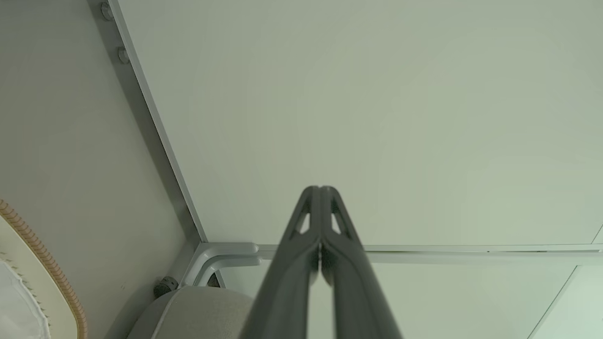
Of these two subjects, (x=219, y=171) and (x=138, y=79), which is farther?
(x=219, y=171)

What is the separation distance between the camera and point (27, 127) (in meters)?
0.524

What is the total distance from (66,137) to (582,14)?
3.383 ft

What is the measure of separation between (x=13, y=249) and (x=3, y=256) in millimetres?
17

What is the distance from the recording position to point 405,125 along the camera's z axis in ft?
2.288

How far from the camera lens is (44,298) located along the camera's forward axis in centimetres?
37.7

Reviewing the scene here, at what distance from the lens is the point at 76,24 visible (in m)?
0.648

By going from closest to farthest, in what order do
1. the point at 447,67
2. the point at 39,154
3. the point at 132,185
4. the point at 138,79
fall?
the point at 39,154 → the point at 447,67 → the point at 138,79 → the point at 132,185

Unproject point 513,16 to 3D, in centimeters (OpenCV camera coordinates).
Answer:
(40.2, -29.3, 56.1)

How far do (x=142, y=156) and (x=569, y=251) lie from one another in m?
1.240

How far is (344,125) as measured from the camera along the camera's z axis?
716 millimetres

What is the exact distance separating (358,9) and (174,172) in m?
0.592

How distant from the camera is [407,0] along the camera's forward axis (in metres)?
0.582

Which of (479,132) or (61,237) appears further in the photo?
(479,132)

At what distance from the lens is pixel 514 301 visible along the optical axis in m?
0.903

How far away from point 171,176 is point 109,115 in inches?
9.18

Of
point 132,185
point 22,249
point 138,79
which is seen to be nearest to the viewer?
point 22,249

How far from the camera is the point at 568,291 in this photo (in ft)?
2.738

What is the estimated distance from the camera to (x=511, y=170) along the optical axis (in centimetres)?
70.3

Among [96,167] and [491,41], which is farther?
[96,167]

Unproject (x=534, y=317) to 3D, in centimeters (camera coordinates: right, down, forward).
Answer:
(81.8, 51.6, 92.9)

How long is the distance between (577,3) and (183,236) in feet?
3.782

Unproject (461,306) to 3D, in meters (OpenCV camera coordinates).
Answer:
(0.546, 0.464, 0.935)
